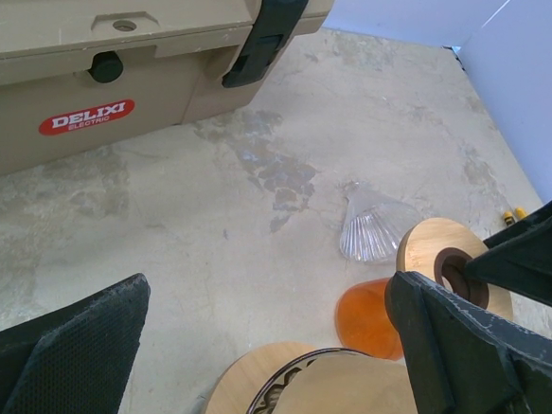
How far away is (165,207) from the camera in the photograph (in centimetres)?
40.5

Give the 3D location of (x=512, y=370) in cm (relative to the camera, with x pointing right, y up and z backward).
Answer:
(4.3, -2.9, -7.0)

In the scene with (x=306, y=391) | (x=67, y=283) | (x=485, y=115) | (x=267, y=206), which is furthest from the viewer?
(x=485, y=115)

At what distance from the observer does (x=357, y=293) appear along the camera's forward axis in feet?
1.448

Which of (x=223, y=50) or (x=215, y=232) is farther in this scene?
(x=215, y=232)

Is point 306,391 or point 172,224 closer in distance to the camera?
point 306,391

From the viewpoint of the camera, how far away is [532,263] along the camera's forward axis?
0.974ft

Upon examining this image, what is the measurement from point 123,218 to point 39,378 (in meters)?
0.313

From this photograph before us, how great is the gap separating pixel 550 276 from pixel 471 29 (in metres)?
0.741

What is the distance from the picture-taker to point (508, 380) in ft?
0.230

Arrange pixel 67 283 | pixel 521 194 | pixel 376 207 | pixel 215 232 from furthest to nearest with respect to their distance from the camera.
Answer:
pixel 521 194, pixel 376 207, pixel 215 232, pixel 67 283

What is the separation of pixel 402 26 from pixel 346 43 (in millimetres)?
163

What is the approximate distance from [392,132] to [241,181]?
290mm

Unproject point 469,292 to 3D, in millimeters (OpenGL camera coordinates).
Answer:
(164, -72, -334)

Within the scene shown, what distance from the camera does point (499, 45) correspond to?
82.9cm

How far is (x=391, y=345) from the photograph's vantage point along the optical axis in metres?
0.393

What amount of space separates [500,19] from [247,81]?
0.716 m

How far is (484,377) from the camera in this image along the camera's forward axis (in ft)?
0.261

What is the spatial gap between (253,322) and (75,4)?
0.938 feet

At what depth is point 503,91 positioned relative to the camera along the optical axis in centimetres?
83.1

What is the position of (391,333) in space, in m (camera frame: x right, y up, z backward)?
(0.115, -0.125, -0.397)

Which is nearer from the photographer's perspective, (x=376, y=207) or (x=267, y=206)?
(x=267, y=206)

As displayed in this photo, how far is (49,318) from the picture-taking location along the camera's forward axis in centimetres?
10.0
